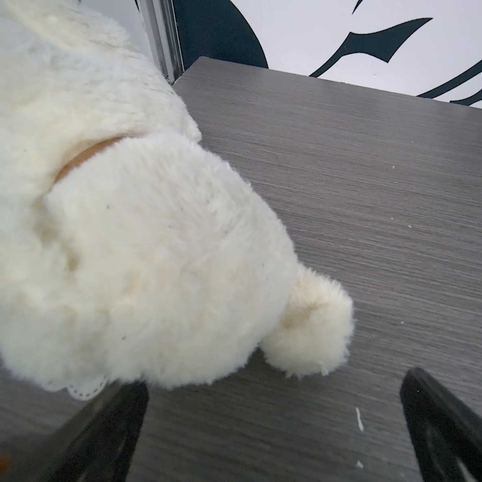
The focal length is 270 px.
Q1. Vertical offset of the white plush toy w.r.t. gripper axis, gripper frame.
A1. 0.047 m up

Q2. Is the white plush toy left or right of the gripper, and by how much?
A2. 0.051 m left

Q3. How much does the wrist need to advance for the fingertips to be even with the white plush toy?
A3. 0.010 m

